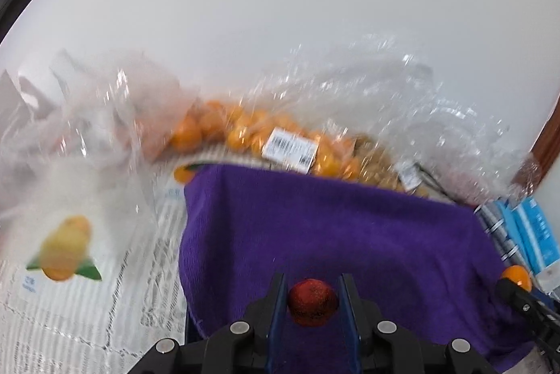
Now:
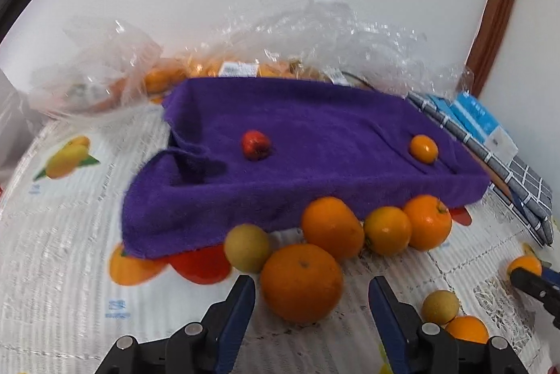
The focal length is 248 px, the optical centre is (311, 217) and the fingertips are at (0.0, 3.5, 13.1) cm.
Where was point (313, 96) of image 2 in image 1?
[378, 210]
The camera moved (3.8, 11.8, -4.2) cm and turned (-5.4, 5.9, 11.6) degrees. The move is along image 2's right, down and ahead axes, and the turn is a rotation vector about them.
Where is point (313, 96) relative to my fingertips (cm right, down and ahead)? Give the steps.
Match in image 1: (378, 210)
Lens distortion: too large to triangulate
Depth by eye ≈ 30.3 cm
Right of the camera ≈ 0.2 cm
Down from the camera ≈ -16.1 cm
Offset = (right, down, depth) - fingertips = (0.2, -16.1, 30.3) - (0.0, 3.5, 13.1) = (0.2, -19.6, 17.2) cm
Between the fingers? no
